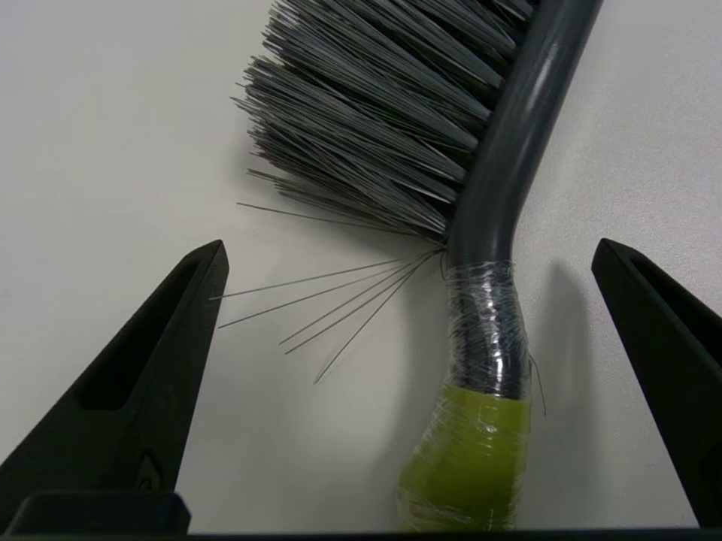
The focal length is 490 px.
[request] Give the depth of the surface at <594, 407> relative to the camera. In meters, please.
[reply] Approximately 0.127 meters
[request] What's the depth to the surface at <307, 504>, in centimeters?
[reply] Approximately 13.6 centimeters
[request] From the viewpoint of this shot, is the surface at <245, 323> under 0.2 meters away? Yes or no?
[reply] Yes
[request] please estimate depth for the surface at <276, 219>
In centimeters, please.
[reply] Approximately 15.4 centimeters
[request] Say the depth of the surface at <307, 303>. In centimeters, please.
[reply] Approximately 14.7 centimeters
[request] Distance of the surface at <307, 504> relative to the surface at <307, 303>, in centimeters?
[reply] Approximately 5.7 centimeters
